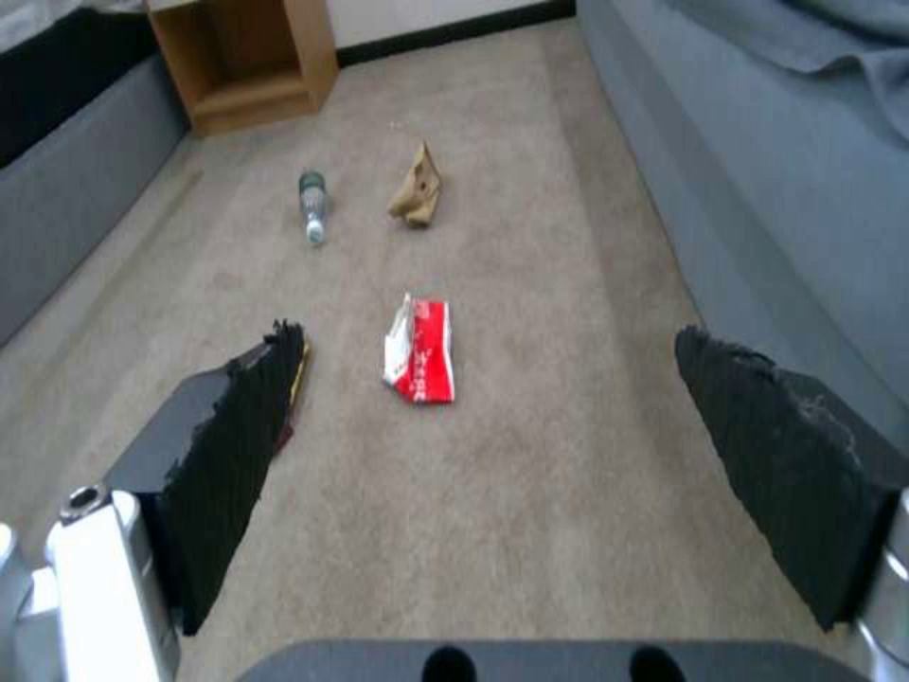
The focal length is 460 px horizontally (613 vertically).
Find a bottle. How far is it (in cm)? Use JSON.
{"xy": [312, 205], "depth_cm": 95.1}
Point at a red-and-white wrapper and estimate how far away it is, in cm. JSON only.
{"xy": [418, 349], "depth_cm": 66.9}
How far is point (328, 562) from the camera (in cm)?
51.8
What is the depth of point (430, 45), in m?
1.612
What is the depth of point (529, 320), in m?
0.699
